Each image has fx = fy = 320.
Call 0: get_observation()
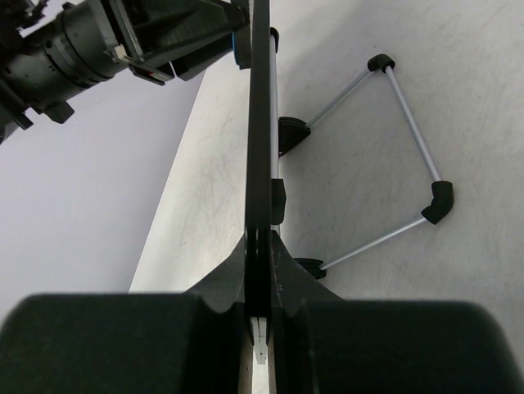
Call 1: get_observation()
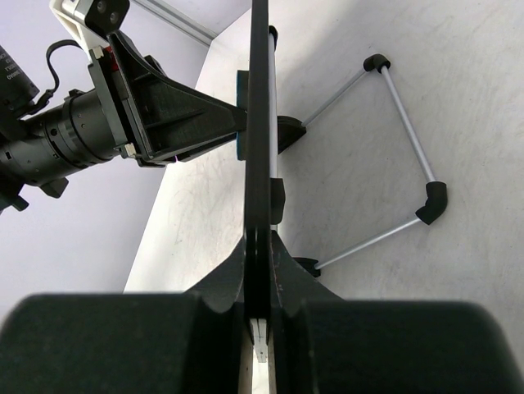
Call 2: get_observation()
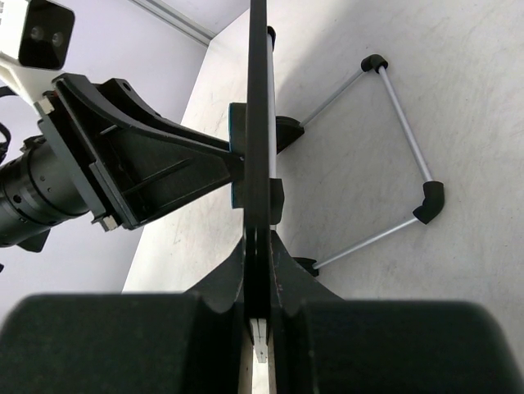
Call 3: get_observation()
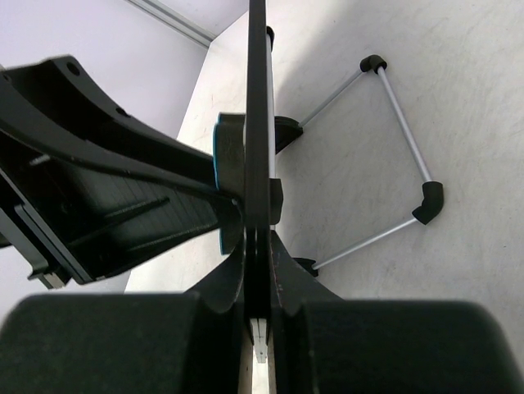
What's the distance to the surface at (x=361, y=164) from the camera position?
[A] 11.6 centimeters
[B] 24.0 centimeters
[B]
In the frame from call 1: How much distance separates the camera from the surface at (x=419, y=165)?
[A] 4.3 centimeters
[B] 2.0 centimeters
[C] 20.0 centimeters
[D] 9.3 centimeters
[C]
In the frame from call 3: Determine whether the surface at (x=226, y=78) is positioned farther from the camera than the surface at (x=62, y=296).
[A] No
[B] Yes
[B]
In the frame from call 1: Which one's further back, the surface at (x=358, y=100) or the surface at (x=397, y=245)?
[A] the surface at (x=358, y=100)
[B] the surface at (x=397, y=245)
[A]
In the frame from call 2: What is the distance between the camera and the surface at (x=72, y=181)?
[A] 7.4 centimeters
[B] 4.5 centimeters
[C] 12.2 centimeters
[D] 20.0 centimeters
[D]
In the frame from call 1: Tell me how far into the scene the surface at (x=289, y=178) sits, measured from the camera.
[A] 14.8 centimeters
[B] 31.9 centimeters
[B]
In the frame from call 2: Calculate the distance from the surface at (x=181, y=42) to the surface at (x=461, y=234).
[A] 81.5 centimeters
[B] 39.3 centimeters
[A]
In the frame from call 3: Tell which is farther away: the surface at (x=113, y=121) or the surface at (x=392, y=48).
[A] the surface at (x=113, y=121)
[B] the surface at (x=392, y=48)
[B]
